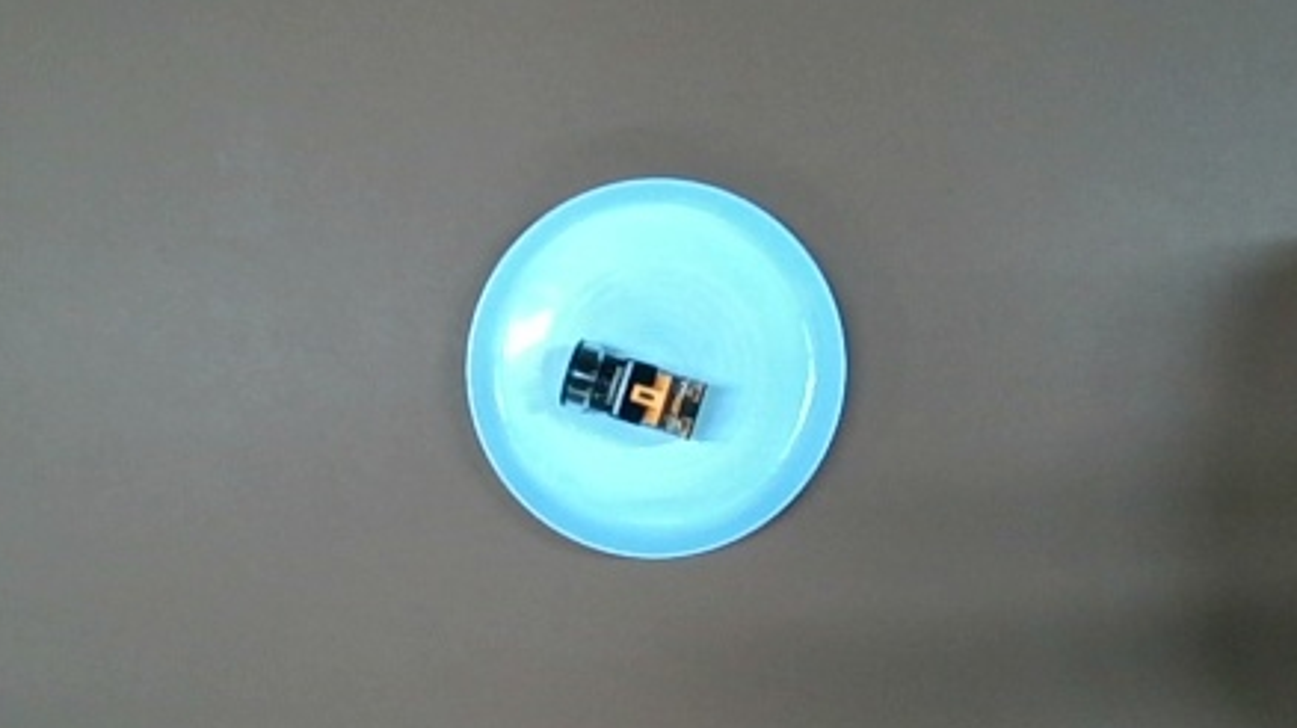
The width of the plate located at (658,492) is 18.7 centimeters.
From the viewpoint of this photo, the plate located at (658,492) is 58.1 centimeters away.
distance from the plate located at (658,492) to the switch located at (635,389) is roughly 6.3 centimeters
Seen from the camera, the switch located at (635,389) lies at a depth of 54.4 centimeters.
